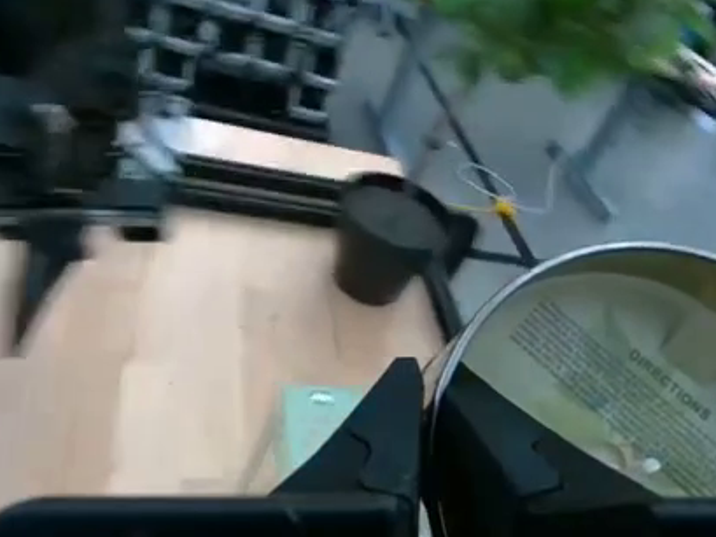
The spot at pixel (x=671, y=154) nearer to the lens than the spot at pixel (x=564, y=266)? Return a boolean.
false
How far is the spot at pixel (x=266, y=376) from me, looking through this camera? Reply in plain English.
About 48 centimetres.
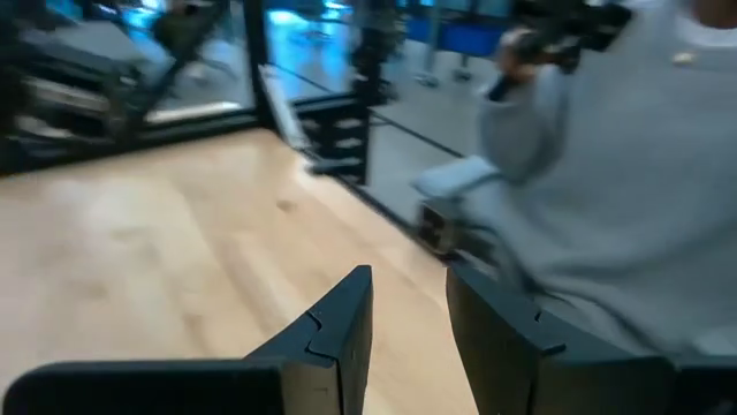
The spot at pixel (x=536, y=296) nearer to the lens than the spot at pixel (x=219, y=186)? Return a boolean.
false
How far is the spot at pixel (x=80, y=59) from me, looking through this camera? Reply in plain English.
About 21 centimetres.
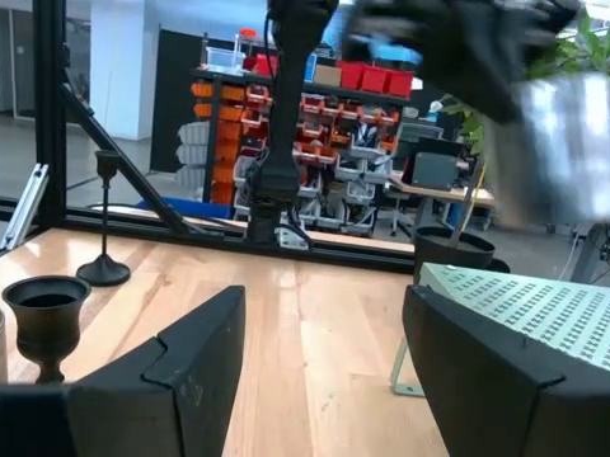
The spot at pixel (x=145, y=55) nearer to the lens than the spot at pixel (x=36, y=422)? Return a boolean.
false
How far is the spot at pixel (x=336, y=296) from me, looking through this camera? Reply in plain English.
About 60 centimetres.
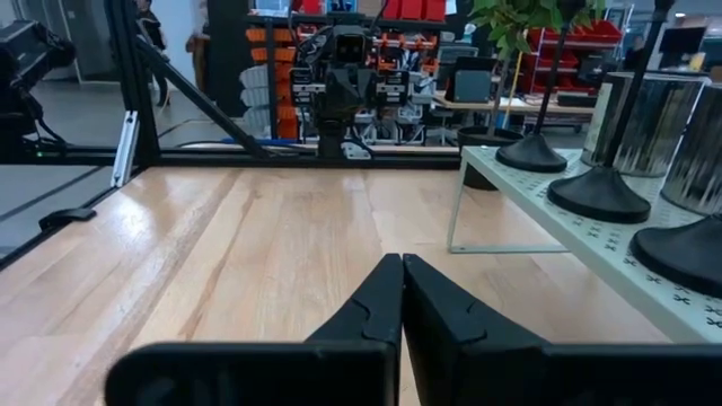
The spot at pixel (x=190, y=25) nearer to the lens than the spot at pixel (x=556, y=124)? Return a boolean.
true
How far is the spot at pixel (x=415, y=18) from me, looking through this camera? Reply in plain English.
About 217 centimetres.
